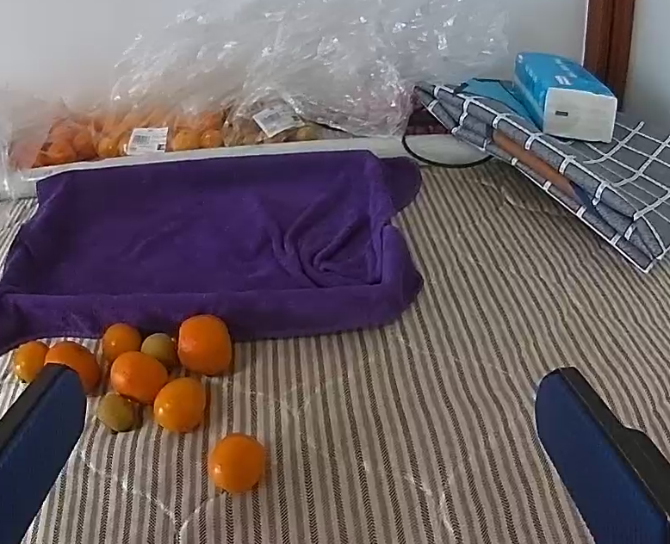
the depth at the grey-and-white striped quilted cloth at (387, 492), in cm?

~29.7 centimetres

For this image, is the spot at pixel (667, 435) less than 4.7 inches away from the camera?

nope

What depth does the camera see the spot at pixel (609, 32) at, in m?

~0.645 metres

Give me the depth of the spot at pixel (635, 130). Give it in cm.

~55.6 centimetres

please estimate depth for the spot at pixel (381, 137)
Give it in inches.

~22.1 inches

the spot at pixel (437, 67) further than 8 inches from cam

yep

